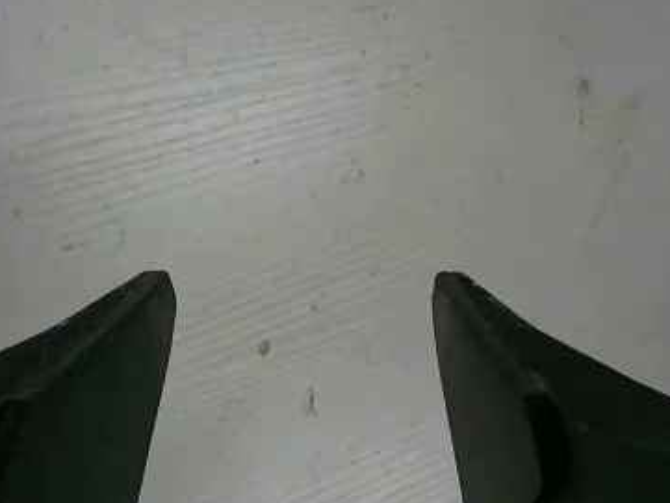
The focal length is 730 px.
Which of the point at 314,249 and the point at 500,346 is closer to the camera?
the point at 500,346

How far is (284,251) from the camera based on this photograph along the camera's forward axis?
10.86 inches

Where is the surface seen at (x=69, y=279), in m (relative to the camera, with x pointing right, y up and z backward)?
(-0.090, -0.009, -0.243)

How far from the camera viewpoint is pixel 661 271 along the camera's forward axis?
0.356 metres

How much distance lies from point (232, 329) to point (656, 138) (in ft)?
0.779

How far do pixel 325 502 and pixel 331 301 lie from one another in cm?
7.4

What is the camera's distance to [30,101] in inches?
9.53

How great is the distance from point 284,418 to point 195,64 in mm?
136

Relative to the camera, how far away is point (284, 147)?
0.916 ft

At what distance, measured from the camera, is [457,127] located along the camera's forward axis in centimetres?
31.3

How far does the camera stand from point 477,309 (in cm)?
11.9

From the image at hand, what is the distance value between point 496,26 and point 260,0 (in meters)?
0.114

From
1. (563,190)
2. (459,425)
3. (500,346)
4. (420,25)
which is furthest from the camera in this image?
(563,190)

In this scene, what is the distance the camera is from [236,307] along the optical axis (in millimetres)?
267

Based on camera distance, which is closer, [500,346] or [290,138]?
[500,346]

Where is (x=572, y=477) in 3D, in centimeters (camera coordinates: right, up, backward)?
(2.3, -2.2, -7.1)

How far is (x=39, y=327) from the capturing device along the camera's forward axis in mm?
238

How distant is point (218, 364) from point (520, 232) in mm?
147

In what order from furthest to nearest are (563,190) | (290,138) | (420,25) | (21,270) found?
(563,190), (420,25), (290,138), (21,270)

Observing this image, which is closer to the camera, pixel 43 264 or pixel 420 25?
pixel 43 264

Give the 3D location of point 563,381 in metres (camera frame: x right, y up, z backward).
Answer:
(0.027, -0.016, -0.088)

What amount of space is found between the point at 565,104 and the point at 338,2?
4.78 inches

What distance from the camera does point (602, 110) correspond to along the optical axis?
350mm
